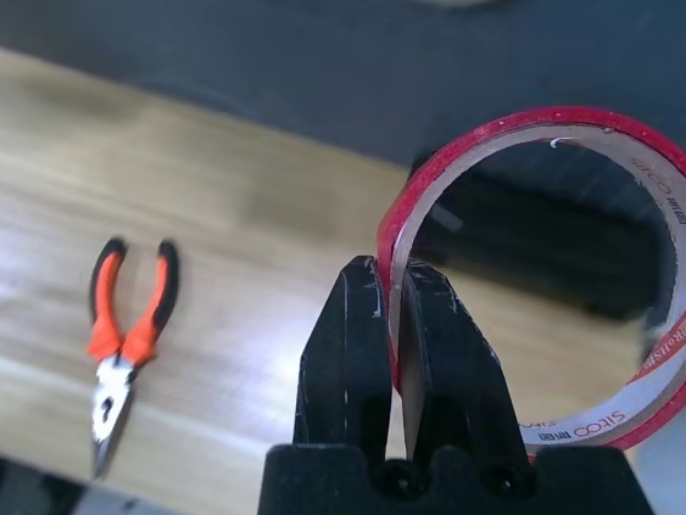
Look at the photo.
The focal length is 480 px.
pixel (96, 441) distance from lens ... 30.9 centimeters
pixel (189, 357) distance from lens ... 33.9 centimeters
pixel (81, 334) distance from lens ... 34.2 centimeters
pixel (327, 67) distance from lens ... 32.8 centimeters
